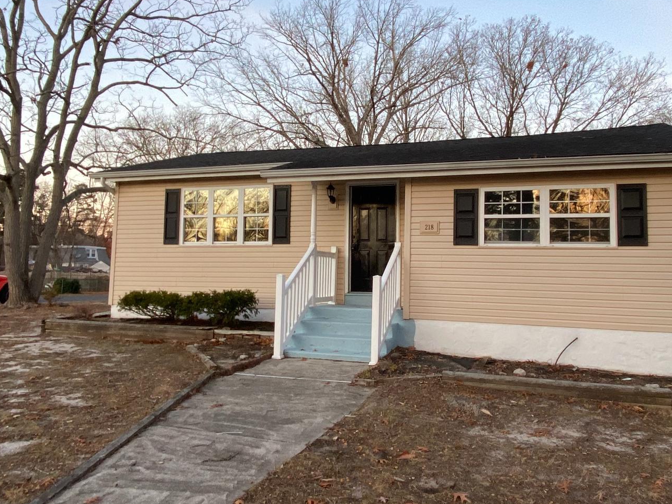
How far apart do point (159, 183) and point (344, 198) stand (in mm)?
3982

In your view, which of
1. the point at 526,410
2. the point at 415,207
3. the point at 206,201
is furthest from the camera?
the point at 206,201

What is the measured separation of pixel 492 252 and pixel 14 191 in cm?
1511

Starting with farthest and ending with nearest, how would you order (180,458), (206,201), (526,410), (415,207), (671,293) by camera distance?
(206,201), (415,207), (671,293), (526,410), (180,458)

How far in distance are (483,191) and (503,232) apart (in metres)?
0.71

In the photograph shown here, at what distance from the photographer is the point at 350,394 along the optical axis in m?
6.15

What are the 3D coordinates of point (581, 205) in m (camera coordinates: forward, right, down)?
(7.75, 3.60, -0.69)

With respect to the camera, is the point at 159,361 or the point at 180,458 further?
the point at 159,361

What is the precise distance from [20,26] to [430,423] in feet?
60.1

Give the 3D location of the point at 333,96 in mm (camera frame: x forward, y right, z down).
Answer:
(25439, -107, -7389)

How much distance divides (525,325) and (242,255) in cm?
537

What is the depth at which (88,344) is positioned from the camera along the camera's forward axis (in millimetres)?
9231

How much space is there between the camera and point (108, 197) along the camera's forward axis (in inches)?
1541

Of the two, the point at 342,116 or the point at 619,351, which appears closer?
the point at 619,351

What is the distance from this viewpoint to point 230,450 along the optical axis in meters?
4.52

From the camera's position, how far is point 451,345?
27.3 feet

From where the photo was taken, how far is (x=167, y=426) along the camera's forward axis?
5147 millimetres

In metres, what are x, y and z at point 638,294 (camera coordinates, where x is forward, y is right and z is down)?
(7.35, 4.20, 0.59)

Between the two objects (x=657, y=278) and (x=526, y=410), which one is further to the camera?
(x=657, y=278)

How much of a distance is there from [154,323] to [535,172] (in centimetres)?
730

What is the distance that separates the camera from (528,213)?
8.00 meters

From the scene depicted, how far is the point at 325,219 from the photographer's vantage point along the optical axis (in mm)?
9904

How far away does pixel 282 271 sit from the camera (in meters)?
10.1
